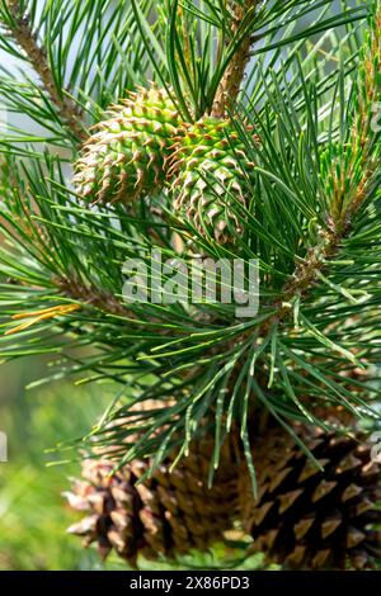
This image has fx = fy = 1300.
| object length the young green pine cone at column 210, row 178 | 5.4 centimeters. |
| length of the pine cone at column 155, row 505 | 9.5 centimeters. |
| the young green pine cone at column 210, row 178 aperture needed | 3.4 centimeters. |
